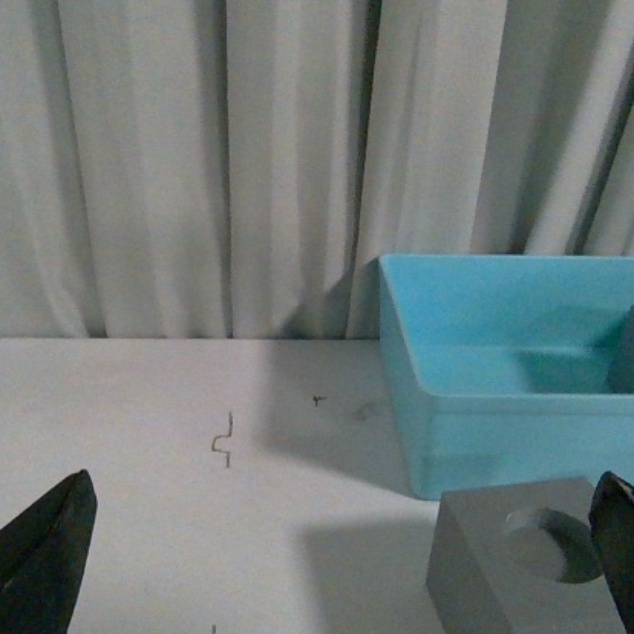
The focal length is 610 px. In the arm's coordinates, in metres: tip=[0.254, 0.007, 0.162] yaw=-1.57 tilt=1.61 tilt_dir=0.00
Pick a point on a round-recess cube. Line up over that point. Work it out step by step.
Round-recess cube: at (536, 602)
Where the gripper would land: below the image
Error right in the image: about 0.120 m
Error up in the image: about 0.118 m
Image right, in the arm's axes = (cos(yaw), sin(yaw)) = (cos(-1.57), sin(-1.57)) = (0.001, -1.000)
Image up, in the arm's axes = (-sin(yaw), cos(yaw)) = (1.000, 0.001)
Move = error right * image right + error up * image up = 0.120 * (0.001, -1.000) + 0.118 * (1.000, 0.001) = (0.118, -0.120) m
Goal = tip + move = (0.254, 0.007) + (0.118, -0.120) = (0.372, -0.113) m
Distance to move = sqrt(0.118^2 + (-0.120)^2) = 0.168 m
Lined up to begin with (within 0.02 m)? 0.168 >= 0.02, so no
